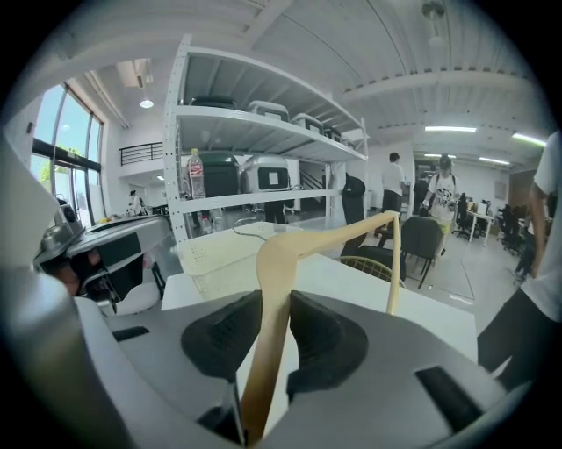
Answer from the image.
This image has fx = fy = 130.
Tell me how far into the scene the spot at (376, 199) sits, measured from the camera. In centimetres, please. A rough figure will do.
About 386 centimetres.
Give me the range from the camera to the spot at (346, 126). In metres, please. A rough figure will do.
About 1.28 metres.
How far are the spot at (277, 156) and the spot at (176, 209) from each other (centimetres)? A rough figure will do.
About 71 centimetres.
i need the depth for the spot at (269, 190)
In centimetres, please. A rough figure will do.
About 87 centimetres.
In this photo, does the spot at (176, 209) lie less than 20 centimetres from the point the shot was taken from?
Nope.
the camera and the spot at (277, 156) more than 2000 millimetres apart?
Nope.
